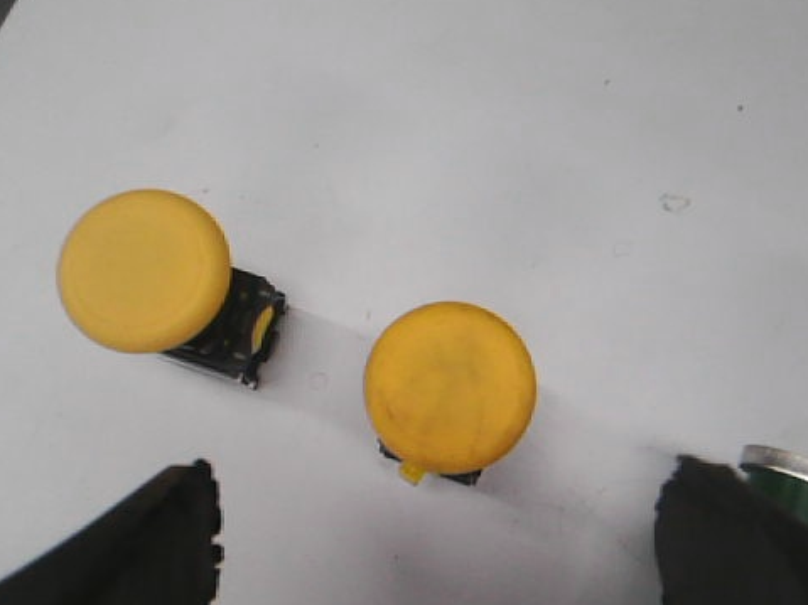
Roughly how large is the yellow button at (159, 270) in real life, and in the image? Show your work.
Actual size ≈ 3.8 cm
Opposite edges: (58, 270), (230, 270)
Size in pixels = 230 - 58 = 172 px
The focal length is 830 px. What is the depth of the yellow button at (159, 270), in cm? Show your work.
Depth = focal length · actual size / size in pixels = 830 · 3.8 / 172 = 18.3 cm
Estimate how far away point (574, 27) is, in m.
0.286
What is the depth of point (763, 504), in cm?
10.5
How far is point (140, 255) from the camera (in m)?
0.188
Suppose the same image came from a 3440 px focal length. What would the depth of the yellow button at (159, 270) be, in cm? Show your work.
Depth = focal length · actual size / size in pixels = 3440 · 3.8 / 172 = 76.0 cm
